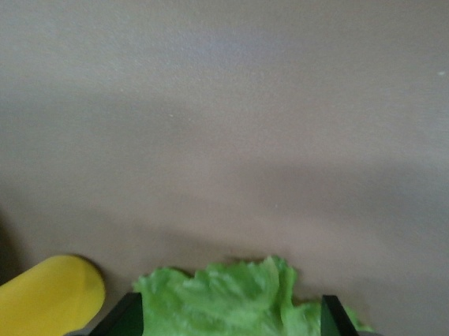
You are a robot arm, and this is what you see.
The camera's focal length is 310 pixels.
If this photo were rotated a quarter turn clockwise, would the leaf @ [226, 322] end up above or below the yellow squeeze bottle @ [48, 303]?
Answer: Below
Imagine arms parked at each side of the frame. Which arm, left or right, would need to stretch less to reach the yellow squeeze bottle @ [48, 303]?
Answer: Left
